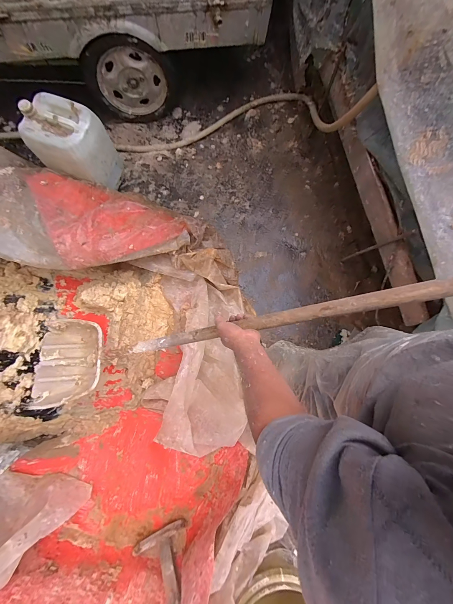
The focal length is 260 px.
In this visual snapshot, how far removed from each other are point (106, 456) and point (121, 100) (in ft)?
5.953

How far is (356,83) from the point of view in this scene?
1.010m

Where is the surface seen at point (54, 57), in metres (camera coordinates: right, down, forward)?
(-0.762, -1.089, 1.150)

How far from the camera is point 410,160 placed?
0.726 metres

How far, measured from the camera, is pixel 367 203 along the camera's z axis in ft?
3.404

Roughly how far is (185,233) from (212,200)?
15.02 inches

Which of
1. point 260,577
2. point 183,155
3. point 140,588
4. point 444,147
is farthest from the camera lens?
point 183,155

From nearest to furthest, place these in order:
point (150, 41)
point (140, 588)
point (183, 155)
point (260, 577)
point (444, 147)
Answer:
point (444, 147), point (260, 577), point (140, 588), point (150, 41), point (183, 155)

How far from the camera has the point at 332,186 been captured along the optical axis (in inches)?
53.39

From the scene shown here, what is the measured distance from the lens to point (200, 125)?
1539mm

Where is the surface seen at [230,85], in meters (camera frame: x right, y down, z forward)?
(0.026, -1.273, 1.520)

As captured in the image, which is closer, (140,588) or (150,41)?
(140,588)

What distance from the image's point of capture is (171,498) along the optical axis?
117.0cm

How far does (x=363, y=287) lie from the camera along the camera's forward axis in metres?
1.204

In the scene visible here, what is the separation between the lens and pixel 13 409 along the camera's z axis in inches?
47.64

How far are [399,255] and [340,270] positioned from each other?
1.457 feet

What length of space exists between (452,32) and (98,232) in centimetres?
120.1

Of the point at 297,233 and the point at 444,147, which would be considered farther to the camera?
the point at 297,233

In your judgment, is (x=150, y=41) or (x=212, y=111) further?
(x=212, y=111)

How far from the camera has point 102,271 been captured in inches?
52.34

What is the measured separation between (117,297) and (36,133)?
0.724 m

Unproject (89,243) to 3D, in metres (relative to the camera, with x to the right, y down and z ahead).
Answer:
(-0.556, -0.237, 1.051)

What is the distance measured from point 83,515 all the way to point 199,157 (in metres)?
1.873
